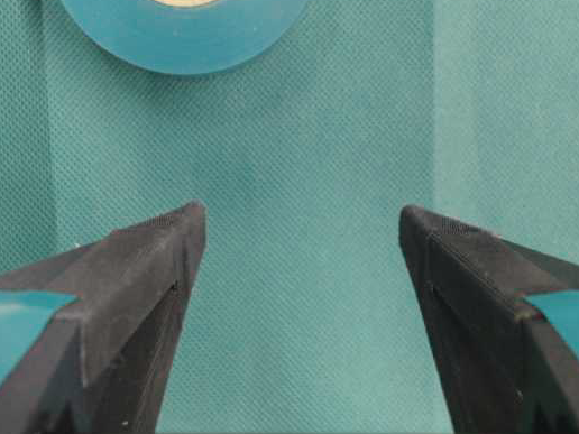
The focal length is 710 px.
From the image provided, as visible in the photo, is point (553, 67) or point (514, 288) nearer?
point (514, 288)

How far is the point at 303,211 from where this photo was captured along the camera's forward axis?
8.15 inches

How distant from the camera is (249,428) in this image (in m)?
0.214

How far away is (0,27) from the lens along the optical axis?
7.68 inches

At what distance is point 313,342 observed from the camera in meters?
0.212

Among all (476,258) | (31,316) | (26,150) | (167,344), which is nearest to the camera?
(31,316)

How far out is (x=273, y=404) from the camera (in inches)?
8.40

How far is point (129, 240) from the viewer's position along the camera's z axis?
134 millimetres

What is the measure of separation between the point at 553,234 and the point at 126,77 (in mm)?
132

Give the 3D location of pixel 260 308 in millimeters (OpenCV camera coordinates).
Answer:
(-8, 27, 210)

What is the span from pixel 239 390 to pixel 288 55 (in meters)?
0.099

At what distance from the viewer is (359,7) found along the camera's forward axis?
200mm

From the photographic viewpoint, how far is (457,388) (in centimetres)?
12.8

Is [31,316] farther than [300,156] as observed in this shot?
No

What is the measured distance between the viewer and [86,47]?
0.648 ft

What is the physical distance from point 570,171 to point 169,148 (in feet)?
0.384

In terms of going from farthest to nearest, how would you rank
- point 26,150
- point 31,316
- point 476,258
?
1. point 26,150
2. point 476,258
3. point 31,316

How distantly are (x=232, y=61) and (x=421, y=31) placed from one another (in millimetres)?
57

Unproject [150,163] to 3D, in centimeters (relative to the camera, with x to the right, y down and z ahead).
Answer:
(-3.9, -1.5, 20.3)

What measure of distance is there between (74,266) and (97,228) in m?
0.089

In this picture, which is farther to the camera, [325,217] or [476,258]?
[325,217]

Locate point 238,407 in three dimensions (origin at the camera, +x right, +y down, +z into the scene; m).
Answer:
(-0.015, 0.056, 0.213)

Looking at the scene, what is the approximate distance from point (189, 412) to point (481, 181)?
110 mm
